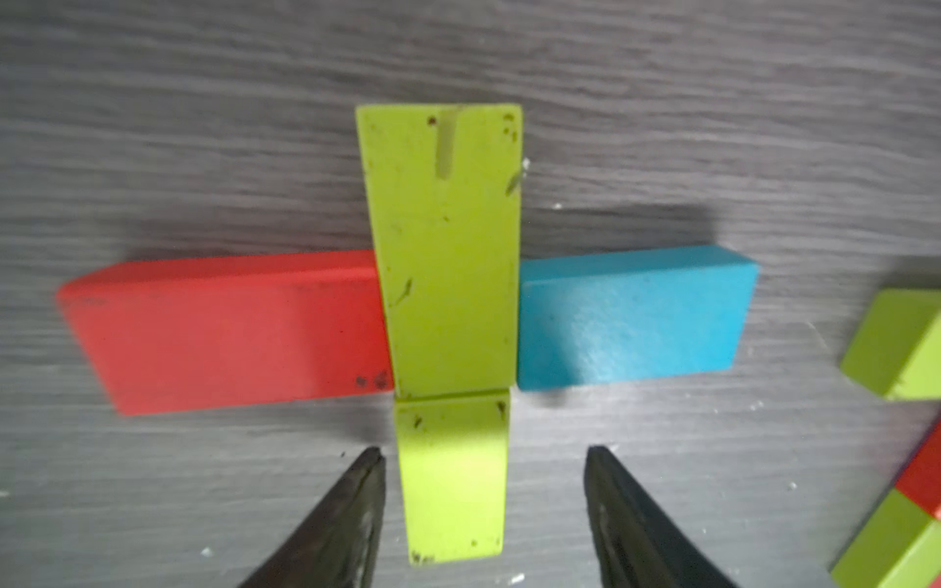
| Vertical direction from the gripper's centerline to the blue block near (631, 316) in wrist view | up |
| Vertical direction from the gripper's centerline to the red block near (230, 330) in wrist view | up |
| Vertical direction from the gripper's centerline to the lime block near (442, 244) in wrist view | up |
